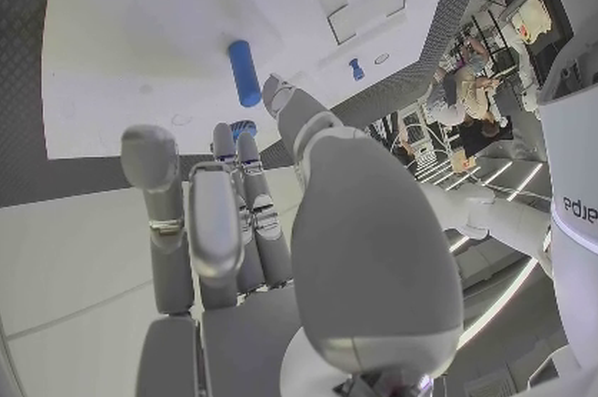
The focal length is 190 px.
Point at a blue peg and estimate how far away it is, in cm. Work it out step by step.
Location: (243, 73)
Edges: (236, 40), (252, 105)
Span in pixels = sqrt((252 - 236)^2 + (105 - 40)^2) = 67 px
Real span ≈ 4.5 cm
Depth = focal length * real span / span in pixels = 190 * 4.5 / 67 = 12.8 cm
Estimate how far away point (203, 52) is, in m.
0.12
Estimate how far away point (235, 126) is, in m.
0.25
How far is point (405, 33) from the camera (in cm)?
19.7
